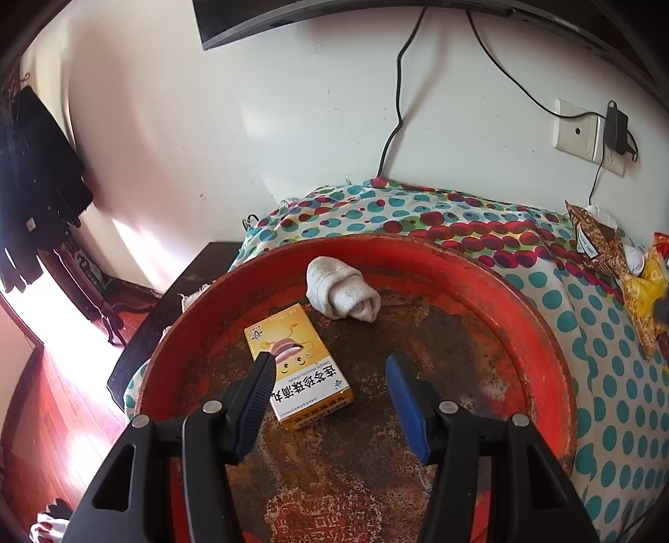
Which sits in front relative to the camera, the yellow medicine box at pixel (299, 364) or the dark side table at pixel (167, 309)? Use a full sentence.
Depth-wise, of the yellow medicine box at pixel (299, 364) and the dark side table at pixel (167, 309), the nearer is the yellow medicine box.
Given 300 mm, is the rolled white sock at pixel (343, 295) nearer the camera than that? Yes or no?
Yes.
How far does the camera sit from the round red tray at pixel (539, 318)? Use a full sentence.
The round red tray at pixel (539, 318) appears at a camera distance of 149 mm.
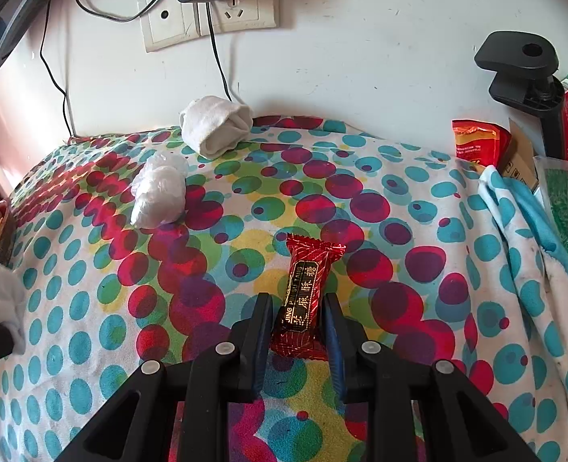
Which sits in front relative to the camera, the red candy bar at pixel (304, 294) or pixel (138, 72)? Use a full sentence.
Depth-wise, of the red candy bar at pixel (304, 294) and pixel (138, 72), the nearer is the red candy bar at pixel (304, 294).
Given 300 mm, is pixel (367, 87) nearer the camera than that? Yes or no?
Yes.
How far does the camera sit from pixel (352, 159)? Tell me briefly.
Pixel (352, 159) appears at a camera distance of 215 mm.
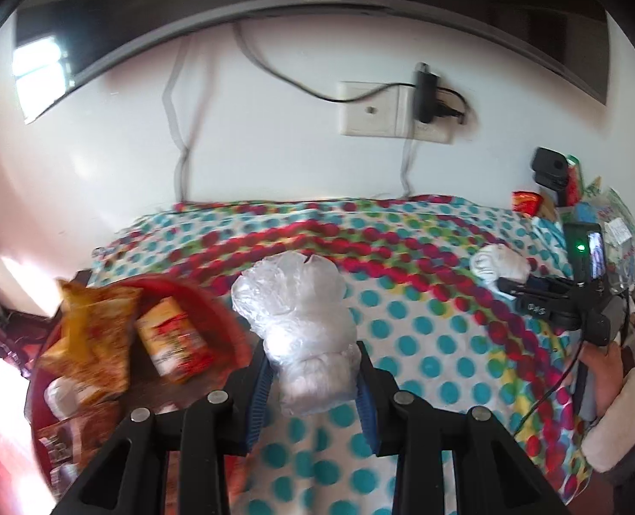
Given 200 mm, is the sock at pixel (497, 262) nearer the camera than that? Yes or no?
No.
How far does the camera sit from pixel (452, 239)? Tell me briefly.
Pixel (452, 239) appears at a camera distance of 369 mm.
